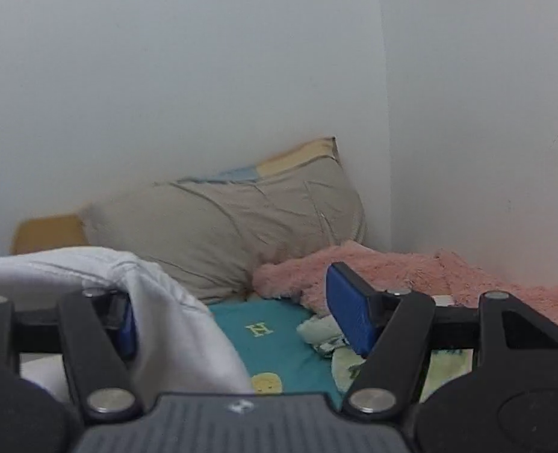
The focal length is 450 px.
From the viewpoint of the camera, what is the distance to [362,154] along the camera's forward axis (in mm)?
1308

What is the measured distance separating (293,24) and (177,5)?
0.322 m

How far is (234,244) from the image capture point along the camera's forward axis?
104.5 centimetres

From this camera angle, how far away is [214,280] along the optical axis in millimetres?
1022

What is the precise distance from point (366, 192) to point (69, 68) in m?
0.926

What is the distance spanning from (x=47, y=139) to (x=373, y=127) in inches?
36.75

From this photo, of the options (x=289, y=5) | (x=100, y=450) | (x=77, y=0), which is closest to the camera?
(x=100, y=450)

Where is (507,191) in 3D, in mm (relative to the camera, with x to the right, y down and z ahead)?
(483, -61, 858)

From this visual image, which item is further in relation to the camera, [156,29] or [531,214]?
[156,29]

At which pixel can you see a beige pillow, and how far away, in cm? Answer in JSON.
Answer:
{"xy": [229, 226], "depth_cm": 104.7}

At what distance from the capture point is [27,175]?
1.088 metres

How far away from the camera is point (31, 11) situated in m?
0.956

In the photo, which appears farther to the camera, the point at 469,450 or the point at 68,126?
the point at 68,126

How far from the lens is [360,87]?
124.5 centimetres

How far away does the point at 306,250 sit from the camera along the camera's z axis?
1.088 metres

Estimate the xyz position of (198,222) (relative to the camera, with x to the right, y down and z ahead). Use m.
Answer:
(-0.186, -0.007, 1.035)

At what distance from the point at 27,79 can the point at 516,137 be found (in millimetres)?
1187

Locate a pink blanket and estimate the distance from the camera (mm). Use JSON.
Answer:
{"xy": [446, 285], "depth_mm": 763}

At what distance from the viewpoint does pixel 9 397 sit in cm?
5.3

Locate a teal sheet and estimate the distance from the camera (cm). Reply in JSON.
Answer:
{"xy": [266, 334], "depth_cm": 89.5}
